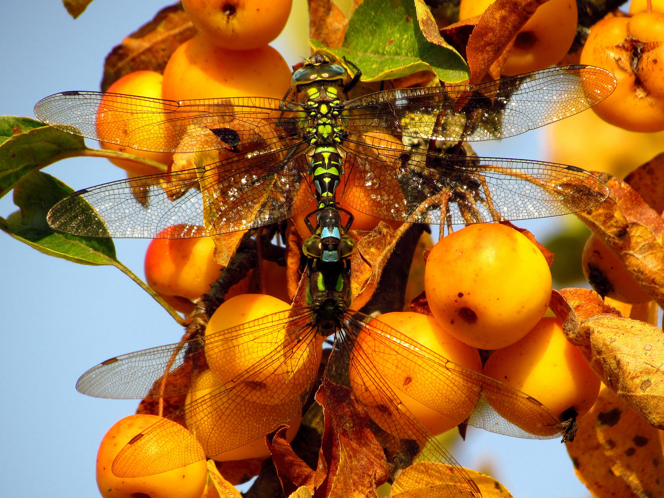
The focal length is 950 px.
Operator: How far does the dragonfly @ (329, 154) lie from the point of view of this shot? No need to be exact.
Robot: 18 centimetres
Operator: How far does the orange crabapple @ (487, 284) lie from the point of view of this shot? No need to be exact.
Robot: 14 centimetres
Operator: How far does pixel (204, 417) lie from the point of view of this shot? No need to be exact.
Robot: 16 centimetres
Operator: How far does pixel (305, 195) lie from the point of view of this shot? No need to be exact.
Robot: 17 centimetres
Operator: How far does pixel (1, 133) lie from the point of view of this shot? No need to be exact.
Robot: 18 centimetres
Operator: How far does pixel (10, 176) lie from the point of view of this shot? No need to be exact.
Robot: 18 centimetres
